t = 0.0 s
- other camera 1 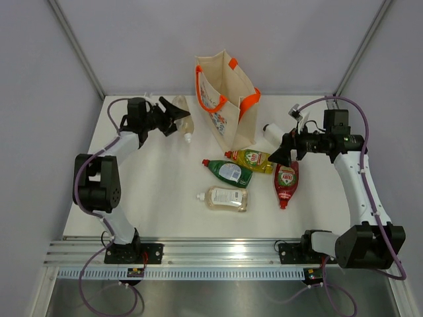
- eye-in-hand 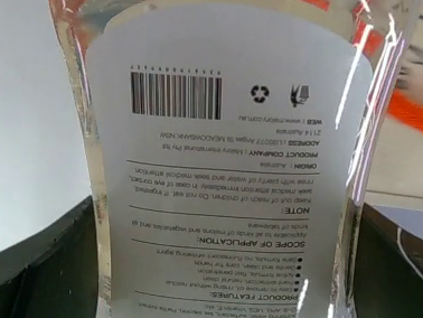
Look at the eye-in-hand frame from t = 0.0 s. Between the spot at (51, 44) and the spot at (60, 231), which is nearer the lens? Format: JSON {"answer": "spot at (60, 231)"}
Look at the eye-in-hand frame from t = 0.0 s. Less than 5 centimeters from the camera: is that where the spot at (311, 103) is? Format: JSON {"answer": false}
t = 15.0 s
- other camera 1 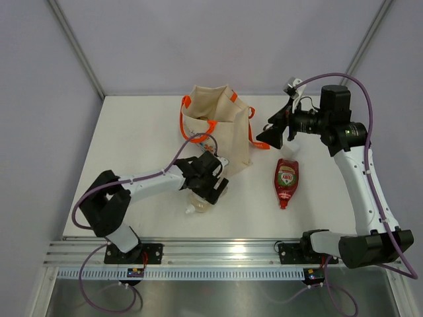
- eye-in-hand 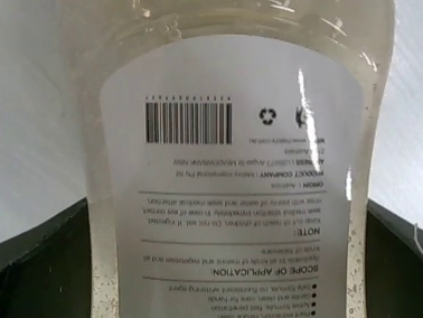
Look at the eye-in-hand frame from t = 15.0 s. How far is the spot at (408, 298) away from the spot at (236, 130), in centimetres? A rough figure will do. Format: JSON {"answer_cm": 6}
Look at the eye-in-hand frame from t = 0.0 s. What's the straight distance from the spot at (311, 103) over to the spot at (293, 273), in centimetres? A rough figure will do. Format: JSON {"answer_cm": 4}
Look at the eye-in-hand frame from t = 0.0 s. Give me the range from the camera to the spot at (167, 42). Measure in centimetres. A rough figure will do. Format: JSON {"answer_cm": 9}
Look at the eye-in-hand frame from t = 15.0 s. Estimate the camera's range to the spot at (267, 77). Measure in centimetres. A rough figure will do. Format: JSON {"answer_cm": 11}
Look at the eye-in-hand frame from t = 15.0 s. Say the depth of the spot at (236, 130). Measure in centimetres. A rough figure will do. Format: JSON {"answer_cm": 11}
